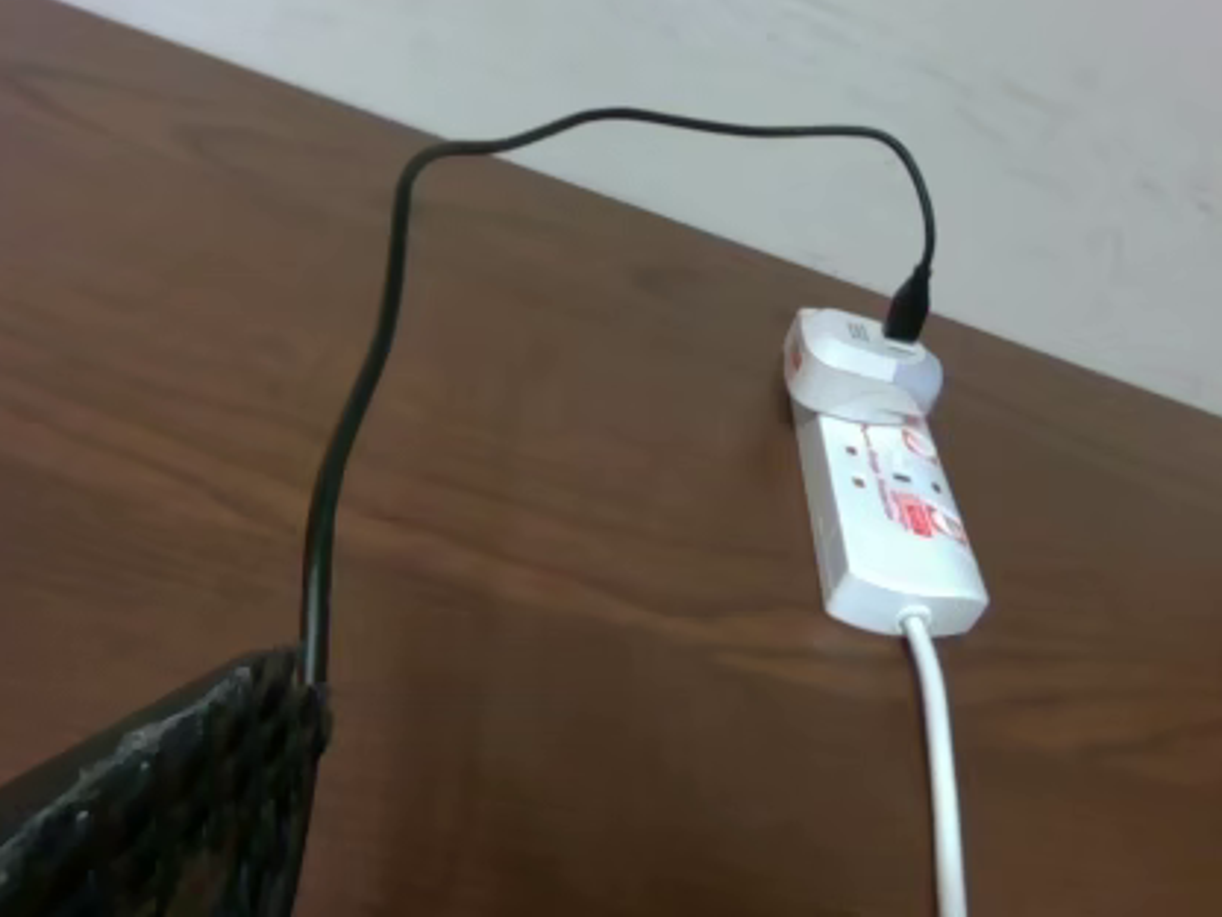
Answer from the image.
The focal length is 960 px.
(1) Could you tell me the width of the white adapter located at <862, 377>, in centimetres?
Solution: Roughly 4.6 centimeters.
(2) how long the white adapter located at <862, 377> in real life
Measure in centimetres.
Solution: Roughly 7.1 centimeters.
(3) Give me the range from the camera to the white adapter located at <862, 377>. Measure in centimetres.
Solution: Roughly 42.1 centimeters.
